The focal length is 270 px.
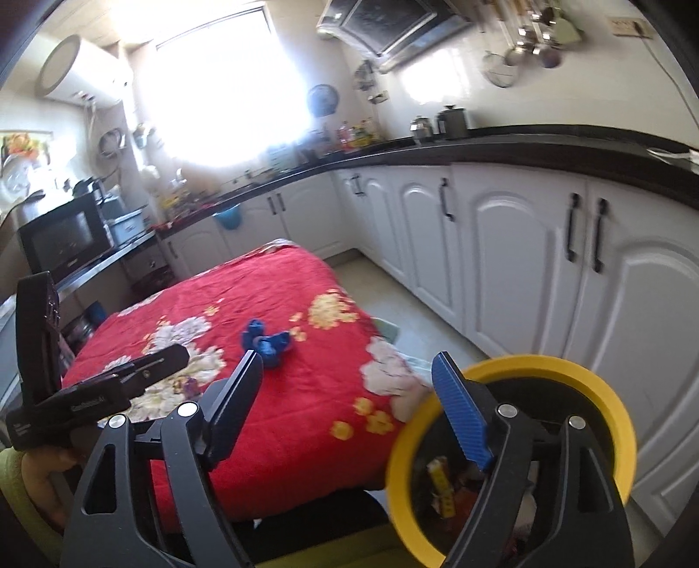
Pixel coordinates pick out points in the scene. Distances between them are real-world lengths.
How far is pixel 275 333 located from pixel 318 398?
0.497 ft

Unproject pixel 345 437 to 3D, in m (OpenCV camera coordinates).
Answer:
(-0.002, 0.135, 0.215)

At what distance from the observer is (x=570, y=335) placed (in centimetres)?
41.2

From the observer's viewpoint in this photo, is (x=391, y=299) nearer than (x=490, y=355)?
No

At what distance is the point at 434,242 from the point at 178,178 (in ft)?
5.91

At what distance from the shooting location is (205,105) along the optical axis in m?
1.66

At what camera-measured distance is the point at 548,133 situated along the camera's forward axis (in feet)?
2.19

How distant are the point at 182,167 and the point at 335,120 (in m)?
1.38

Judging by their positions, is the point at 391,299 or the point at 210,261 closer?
the point at 391,299

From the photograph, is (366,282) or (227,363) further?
(366,282)

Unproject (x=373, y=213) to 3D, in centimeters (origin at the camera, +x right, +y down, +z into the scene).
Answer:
(12.9, -37.0, 131.7)

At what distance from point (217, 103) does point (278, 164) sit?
32.42 inches

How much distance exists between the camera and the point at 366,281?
160.8 centimetres

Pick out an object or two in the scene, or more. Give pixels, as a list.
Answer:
- yellow-rimmed black bin (612, 420)

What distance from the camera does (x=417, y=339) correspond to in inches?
42.12

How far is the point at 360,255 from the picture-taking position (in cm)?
195.3

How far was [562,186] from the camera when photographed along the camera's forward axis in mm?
326

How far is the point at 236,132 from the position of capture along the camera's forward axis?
1.84m
